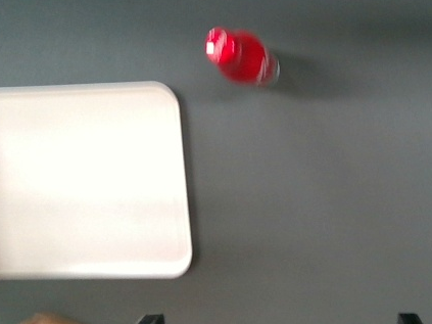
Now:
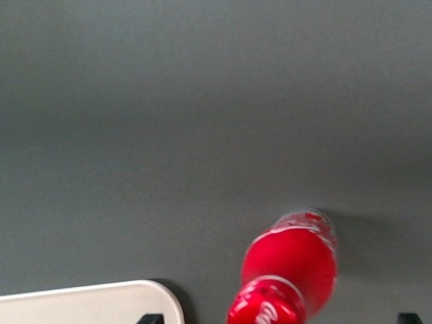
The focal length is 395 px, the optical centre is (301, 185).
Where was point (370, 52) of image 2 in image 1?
out of view
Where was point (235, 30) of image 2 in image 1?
out of view
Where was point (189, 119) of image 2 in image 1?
out of view
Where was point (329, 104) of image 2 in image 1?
out of view
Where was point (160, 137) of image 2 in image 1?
[169, 0]
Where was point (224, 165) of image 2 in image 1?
[209, 23]
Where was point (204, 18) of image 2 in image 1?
out of view
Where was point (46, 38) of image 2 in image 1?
out of view
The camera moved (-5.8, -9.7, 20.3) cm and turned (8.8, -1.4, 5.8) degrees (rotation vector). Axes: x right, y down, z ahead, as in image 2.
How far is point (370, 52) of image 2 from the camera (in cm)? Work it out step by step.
Same point in image 1: out of view, so can't triangulate
Depth by eye ≈ 30.5 cm
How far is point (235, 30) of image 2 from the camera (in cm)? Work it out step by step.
Same point in image 1: out of view, so can't triangulate
Depth by eye ≈ 31.1 cm
